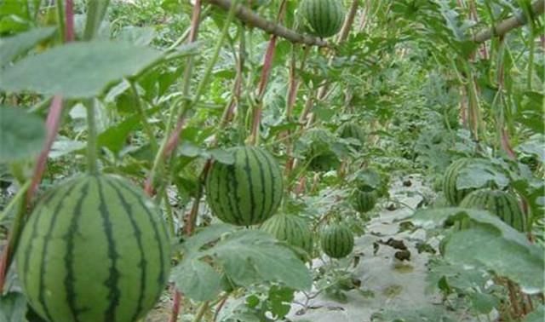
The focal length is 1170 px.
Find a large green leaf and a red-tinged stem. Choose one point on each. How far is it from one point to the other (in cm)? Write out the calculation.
Large green leaf: pixel (490, 245), depth: about 147.7 cm
Red-tinged stem: pixel (48, 143), depth: about 153.6 cm
Gap across the image: about 58.3 cm
Depth gap = 153.6 - 147.7 = 5.9 cm
Distance = sqrt(gap across the image^2 + depth gap^2) = sqrt(58.3^2 + 5.9^2) = 58.6 cm
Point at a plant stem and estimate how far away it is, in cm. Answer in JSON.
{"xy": [91, 138], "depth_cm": 157.7}
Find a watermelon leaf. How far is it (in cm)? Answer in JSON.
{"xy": [260, 260], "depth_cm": 168.6}
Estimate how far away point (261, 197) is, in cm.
230.5
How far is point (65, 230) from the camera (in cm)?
149.5
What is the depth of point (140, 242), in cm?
153.1
